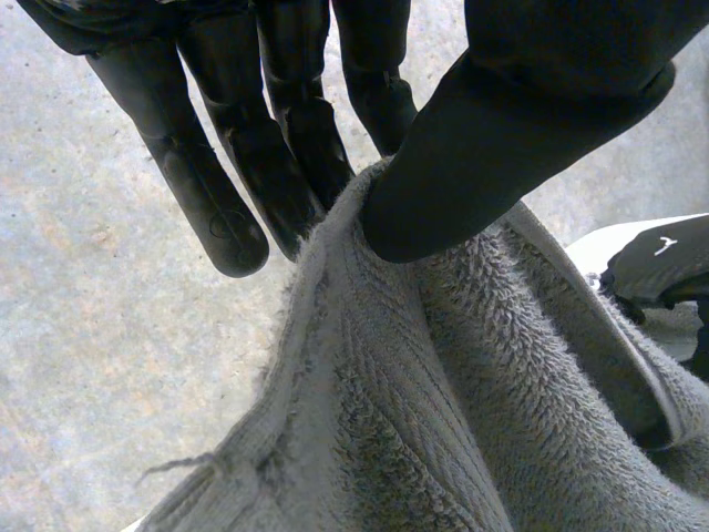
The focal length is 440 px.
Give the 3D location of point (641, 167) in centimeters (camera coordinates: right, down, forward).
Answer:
(68.4, -24.3, 103.0)

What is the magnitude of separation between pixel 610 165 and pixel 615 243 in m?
0.27

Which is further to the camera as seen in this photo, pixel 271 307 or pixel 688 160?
pixel 688 160

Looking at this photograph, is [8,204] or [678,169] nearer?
[8,204]

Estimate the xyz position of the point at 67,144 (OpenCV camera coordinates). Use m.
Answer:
(-0.423, -0.183, 0.631)

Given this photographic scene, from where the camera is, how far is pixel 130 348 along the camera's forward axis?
2.161ft

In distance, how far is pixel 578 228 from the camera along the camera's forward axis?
37.84 inches

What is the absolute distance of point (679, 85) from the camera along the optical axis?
1071 mm

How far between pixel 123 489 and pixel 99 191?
1.485ft

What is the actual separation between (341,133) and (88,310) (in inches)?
19.73

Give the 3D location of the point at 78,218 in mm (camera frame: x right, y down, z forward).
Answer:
(-409, -75, 636)

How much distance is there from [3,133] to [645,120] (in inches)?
50.05

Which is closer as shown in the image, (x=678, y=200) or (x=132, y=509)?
(x=132, y=509)

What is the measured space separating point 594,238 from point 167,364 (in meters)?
0.86

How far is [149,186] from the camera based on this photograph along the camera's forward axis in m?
0.67

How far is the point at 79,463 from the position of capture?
0.64 meters

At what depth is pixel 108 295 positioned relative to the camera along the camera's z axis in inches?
25.56

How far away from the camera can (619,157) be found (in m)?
1.01

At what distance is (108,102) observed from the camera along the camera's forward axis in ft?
2.14

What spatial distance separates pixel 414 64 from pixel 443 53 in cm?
7.2

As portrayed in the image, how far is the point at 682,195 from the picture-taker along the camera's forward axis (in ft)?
3.54
